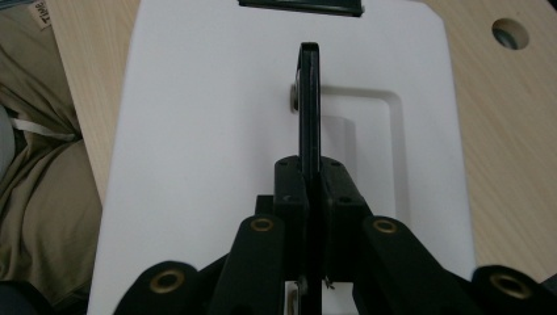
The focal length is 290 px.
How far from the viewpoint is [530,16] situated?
382mm

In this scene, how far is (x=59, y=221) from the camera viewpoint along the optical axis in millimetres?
343

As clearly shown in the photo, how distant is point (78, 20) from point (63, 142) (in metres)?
0.19

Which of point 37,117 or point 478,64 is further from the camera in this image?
point 37,117

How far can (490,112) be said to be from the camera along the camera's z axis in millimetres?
333

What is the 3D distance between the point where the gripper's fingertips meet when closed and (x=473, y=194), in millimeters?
275

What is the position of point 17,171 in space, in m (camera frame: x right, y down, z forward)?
(-0.337, 0.018, 0.367)

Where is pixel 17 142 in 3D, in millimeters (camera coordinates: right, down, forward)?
(-348, -20, 379)

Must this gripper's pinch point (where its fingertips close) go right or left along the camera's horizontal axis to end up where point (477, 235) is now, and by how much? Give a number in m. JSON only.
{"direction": "right", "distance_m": 0.194}

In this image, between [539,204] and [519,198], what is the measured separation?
0.02 m

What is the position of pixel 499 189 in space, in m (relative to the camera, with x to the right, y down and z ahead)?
(0.239, 0.035, 0.305)

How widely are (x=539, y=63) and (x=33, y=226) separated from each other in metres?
0.65

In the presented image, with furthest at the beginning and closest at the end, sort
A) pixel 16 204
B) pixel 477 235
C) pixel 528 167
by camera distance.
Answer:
1. pixel 16 204
2. pixel 528 167
3. pixel 477 235

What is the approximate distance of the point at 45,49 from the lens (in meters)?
0.40

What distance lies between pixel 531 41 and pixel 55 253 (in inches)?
25.68

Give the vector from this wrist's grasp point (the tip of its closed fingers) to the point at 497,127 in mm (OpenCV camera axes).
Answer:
(244, -40, 215)

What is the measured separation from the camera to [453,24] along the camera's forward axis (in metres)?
0.37

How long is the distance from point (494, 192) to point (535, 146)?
0.08 meters

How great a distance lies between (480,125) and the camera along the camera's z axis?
12.83 inches

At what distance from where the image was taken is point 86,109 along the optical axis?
0.968 feet

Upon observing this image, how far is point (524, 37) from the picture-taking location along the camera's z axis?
0.38 meters

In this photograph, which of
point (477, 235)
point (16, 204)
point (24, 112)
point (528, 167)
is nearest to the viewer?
point (477, 235)

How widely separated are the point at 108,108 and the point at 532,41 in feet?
1.72

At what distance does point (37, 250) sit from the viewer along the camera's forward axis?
0.33 meters

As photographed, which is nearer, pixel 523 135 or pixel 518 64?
pixel 523 135

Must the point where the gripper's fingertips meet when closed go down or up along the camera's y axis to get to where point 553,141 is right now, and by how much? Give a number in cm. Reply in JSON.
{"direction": "up", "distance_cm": 2.5}

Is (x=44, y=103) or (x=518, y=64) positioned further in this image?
(x=44, y=103)
